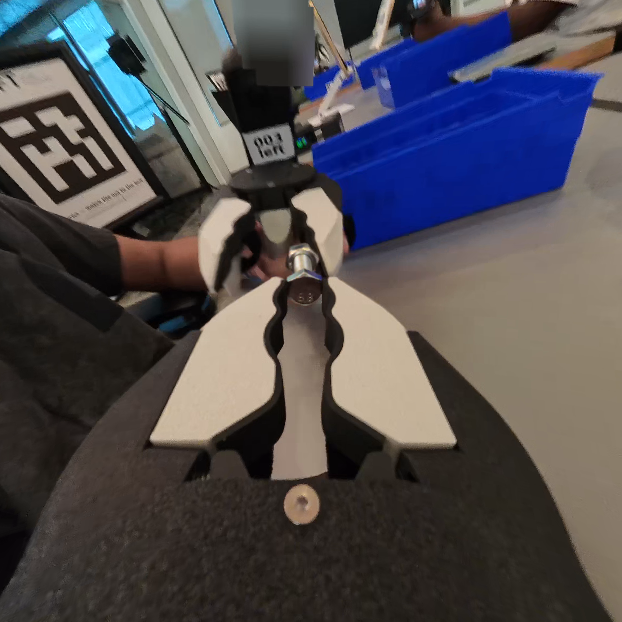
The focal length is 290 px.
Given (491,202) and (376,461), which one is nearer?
(376,461)

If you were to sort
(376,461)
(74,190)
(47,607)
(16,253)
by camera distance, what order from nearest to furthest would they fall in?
(47,607)
(376,461)
(16,253)
(74,190)

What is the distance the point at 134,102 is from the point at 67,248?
5.35 metres

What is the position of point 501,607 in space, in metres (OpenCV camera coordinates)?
(0.026, 0.040, 0.041)

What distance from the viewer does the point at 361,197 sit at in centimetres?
32.7

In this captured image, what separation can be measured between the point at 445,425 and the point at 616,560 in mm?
140

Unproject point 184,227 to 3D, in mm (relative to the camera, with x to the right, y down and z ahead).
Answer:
(-1655, -1106, 3736)

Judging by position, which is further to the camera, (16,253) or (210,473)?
(16,253)

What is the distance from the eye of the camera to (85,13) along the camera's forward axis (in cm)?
352.2

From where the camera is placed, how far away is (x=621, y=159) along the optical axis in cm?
32.0

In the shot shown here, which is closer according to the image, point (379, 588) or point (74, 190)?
point (379, 588)

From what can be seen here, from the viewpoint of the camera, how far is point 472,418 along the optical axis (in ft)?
0.23

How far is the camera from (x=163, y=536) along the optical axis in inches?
1.81

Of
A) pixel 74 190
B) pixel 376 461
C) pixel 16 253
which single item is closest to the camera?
pixel 376 461

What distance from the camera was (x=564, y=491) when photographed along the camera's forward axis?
0.15 metres

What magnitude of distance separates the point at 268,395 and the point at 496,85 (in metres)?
0.55

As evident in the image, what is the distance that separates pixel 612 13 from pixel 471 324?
4.105ft

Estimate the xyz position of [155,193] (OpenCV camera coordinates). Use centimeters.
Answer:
(-35.4, -26.9, 64.8)

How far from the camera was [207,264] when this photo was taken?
17.0 centimetres

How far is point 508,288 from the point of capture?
25.1 cm

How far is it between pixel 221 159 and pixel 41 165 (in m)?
5.05

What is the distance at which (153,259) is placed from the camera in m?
0.47

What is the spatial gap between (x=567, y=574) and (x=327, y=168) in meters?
0.53
